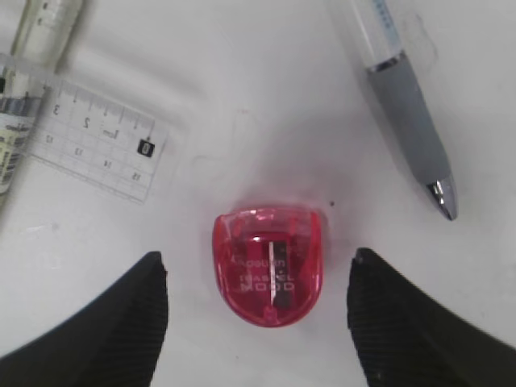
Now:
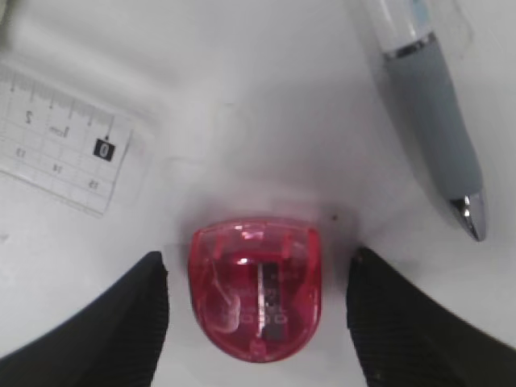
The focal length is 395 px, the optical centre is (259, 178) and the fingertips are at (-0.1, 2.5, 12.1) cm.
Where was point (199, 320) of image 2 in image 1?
[222, 290]
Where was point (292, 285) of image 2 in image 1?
[298, 258]
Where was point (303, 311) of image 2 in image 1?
[307, 280]
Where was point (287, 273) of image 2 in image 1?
[293, 248]
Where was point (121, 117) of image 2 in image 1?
[160, 122]
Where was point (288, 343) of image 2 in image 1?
[295, 309]
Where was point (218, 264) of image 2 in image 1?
[236, 241]
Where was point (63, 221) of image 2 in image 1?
[109, 209]
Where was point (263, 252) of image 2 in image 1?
[273, 230]
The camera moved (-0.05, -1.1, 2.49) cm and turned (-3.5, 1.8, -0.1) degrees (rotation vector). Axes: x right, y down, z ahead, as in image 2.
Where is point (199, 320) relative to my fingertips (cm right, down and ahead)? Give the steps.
In image 1: (222, 290)
Lens distortion: small
With the camera's turn undone = (222, 290) rotated by (3.5, -1.8, 0.1) degrees = (210, 265)
Disparity in y = 265 - 320 = -55 px
Pixels from centre = 265 - 178 = 87 px
Depth = (focal length * move down - pixels from centre * move ahead) / disparity = (395 * (-1.1) - 87 * 2.49) / (-55) = (-434.5 - 216.63) / (-55) = -651.13 / (-55) = 11.8 cm
Right of the camera = (x - centre x) * depth / focal length = (199 - 259) * 11.8 / 395 = -1.8 cm
Down from the camera = (y - centre y) * depth / focal length = (320 - 178) * 11.8 / 395 = 4.2 cm
Offset = (right, down, depth) - fingertips = (-1.8, 4.2, 11.8) - (-0.1, 2.5, 12.1) = (-1.7, 1.7, -0.3) cm
If I closed now, would that point be between the fingertips? maybe
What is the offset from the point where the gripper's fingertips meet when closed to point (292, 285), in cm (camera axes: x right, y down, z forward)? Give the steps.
In image 1: (298, 258)
Lens distortion: small
With the camera's turn undone = (298, 258) rotated by (3.5, -1.8, 0.1) degrees = (285, 233)
Disparity in y = 233 - 285 = -52 px
Pixels from centre = 233 - 178 = 55 px
Depth = (focal length * move down - pixels from centre * move ahead) / disparity = (395 * (-1.1) - 55 * 2.49) / (-52) = (-434.5 - 136.95) / (-52) = -571.45 / (-52) = 11.0 cm
Right of the camera = (x - centre x) * depth / focal length = (292 - 259) * 11.0 / 395 = 0.9 cm
Down from the camera = (y - centre y) * depth / focal length = (285 - 178) * 11.0 / 395 = 3.0 cm
Offset = (right, down, depth) - fingertips = (0.9, 3.0, 11.0) - (-0.1, 2.5, 12.1) = (1.0, 0.5, -1.1) cm
If I closed now, would that point be between the fingertips? yes
